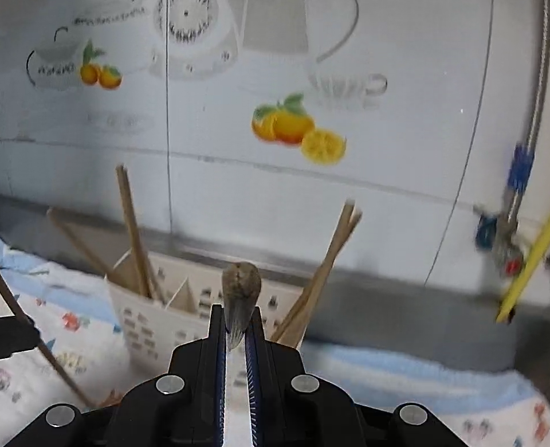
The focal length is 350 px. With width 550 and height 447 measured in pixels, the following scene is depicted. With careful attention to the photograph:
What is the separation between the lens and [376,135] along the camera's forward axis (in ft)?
1.110

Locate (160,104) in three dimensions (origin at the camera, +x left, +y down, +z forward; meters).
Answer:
(0.126, -0.136, 0.367)

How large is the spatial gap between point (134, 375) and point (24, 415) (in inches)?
5.87

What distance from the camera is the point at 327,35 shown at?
301 millimetres

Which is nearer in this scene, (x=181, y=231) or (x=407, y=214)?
(x=407, y=214)

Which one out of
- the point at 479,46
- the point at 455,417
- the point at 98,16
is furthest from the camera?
the point at 455,417

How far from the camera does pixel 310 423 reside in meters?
0.071

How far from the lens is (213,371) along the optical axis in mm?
86

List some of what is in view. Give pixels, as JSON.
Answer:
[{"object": "wooden chopstick", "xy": [240, 289]}]

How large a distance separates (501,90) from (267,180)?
275mm

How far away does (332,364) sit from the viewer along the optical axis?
0.420 metres

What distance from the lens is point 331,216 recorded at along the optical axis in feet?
1.287

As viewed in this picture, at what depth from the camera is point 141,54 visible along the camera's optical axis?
0.341 metres

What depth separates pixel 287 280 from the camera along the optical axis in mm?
409

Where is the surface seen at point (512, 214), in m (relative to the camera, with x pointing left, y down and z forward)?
(-0.247, -0.010, 0.305)

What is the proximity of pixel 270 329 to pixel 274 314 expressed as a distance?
0.074 feet

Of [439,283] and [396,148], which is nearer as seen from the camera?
[396,148]

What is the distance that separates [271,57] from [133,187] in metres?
0.241
